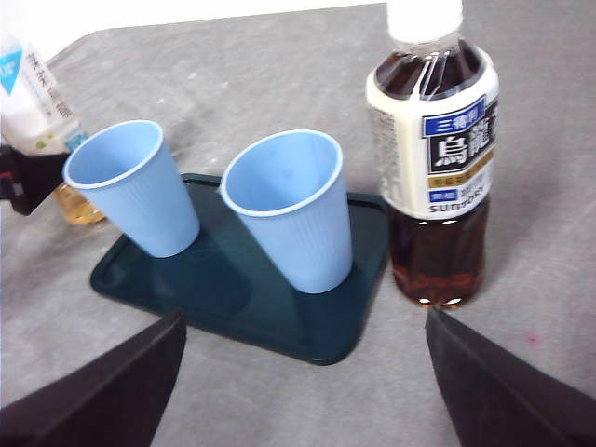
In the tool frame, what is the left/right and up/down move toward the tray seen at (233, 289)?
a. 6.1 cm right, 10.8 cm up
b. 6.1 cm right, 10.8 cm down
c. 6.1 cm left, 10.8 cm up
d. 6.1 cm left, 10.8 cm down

d.

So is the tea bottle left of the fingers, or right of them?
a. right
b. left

a.

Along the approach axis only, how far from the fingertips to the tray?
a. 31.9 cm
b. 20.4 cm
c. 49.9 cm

b.

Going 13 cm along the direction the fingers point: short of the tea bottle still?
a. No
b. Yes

a.

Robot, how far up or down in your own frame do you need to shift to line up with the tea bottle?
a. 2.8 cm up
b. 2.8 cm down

a.

